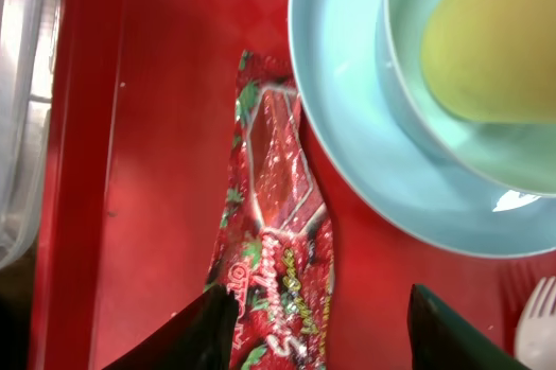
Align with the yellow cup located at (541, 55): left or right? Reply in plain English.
In this image, the yellow cup located at (541, 55) sits on the gripper's right.
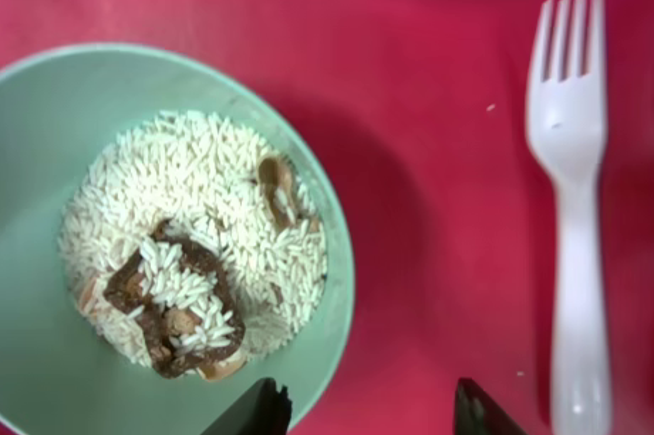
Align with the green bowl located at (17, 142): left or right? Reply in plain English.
In this image, the green bowl located at (17, 142) sits on the gripper's left.
